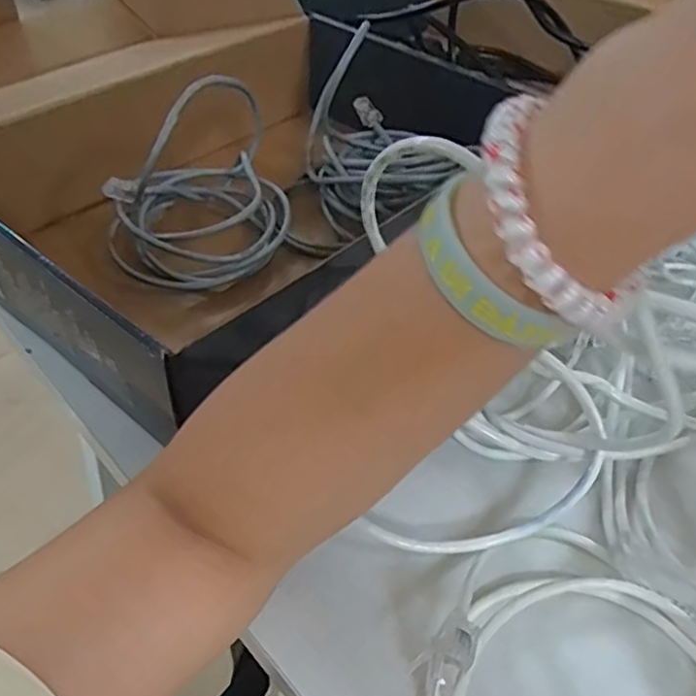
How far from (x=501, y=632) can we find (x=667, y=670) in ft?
0.226

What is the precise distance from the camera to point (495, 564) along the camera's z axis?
11.27 inches

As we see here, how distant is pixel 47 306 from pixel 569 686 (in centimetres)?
30.1

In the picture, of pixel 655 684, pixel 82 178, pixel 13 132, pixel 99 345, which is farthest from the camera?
pixel 82 178

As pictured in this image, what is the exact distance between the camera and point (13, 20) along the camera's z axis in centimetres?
66.0

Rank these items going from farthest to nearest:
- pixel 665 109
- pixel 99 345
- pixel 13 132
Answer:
pixel 13 132
pixel 99 345
pixel 665 109

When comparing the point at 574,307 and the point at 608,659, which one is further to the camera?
the point at 608,659

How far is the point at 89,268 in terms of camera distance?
0.429m

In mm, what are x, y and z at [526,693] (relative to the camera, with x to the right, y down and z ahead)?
(73, 141, 250)

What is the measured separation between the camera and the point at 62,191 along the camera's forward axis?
477mm

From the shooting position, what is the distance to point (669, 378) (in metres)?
0.193

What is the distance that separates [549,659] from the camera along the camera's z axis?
26.0 centimetres

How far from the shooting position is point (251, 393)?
0.222 metres

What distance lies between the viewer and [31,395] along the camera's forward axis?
4.308 feet

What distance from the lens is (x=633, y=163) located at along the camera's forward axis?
0.132 m

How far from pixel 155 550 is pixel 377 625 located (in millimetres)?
104

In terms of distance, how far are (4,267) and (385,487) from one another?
239 millimetres

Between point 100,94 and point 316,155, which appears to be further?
point 316,155

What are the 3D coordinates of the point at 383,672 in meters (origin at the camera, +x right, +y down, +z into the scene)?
(0.015, 0.133, 0.252)

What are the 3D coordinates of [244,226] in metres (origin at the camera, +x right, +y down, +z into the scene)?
(-0.072, -0.083, 0.450)

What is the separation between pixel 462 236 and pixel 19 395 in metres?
1.363

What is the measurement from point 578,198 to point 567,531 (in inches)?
8.00
